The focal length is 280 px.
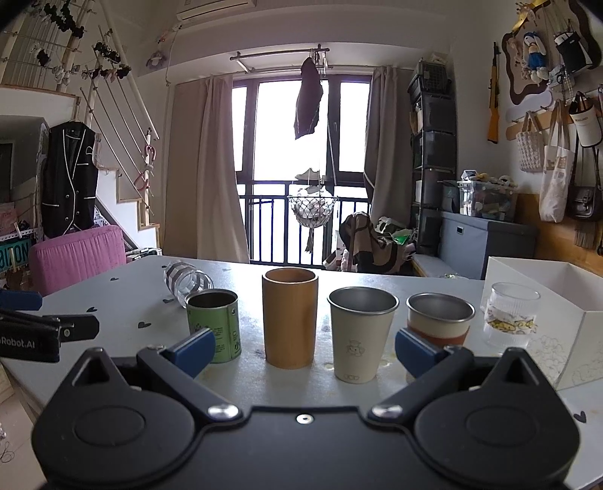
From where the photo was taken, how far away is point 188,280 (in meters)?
0.494

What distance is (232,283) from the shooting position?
0.652m

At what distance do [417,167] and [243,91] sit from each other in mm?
1954

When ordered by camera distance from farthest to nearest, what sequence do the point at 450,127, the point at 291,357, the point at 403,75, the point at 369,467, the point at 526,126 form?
the point at 403,75, the point at 450,127, the point at 526,126, the point at 291,357, the point at 369,467

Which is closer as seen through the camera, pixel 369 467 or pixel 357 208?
pixel 369 467

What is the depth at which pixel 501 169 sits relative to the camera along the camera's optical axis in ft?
5.041

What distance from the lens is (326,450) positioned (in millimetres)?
47

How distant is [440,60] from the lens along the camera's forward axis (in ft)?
5.201

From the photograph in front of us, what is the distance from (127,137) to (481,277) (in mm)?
2478

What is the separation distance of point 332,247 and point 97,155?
7.296 ft

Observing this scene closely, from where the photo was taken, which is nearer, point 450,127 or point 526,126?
point 526,126

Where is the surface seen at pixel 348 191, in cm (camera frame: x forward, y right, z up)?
(260.3, 38.8, 67.4)

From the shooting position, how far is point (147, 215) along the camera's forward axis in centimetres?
200.0

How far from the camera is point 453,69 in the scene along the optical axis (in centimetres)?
155.4

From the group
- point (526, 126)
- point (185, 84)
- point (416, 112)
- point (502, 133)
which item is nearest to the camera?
point (526, 126)

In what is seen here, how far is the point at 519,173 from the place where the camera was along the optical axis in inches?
51.72

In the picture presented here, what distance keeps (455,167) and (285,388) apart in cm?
204.5

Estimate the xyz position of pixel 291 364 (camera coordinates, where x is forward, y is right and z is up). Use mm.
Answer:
(336, -20, -128)

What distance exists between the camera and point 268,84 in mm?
2517

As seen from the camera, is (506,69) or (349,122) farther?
(349,122)

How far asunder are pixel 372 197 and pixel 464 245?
1193mm

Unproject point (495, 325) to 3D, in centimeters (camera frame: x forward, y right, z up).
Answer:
(27.4, 22.2, -7.5)

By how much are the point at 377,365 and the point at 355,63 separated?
2.711 m
